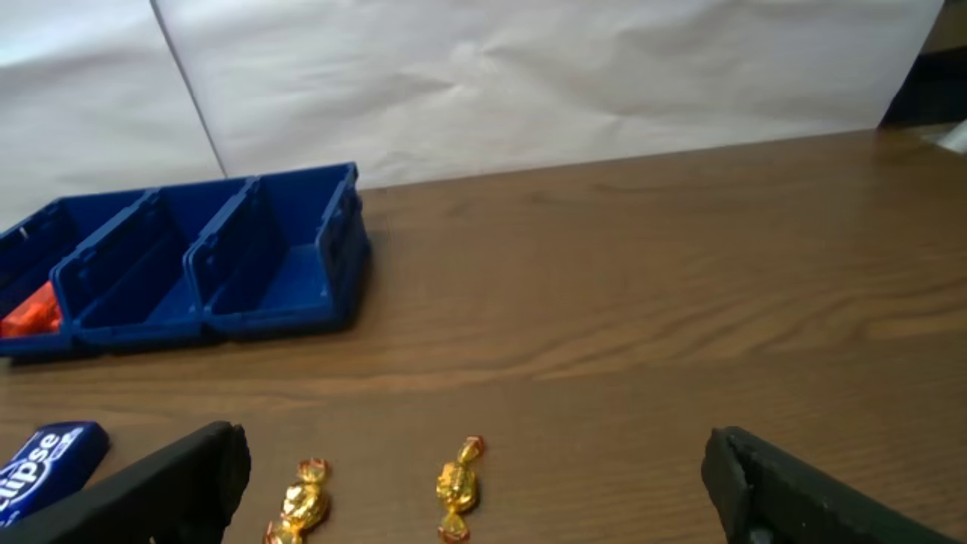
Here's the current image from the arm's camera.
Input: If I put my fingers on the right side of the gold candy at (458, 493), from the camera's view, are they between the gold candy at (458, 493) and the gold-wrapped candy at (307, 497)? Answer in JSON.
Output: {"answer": "no"}
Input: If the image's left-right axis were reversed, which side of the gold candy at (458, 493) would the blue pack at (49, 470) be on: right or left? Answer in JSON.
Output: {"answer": "right"}
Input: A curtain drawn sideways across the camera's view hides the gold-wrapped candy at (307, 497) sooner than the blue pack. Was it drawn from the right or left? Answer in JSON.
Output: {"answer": "right"}
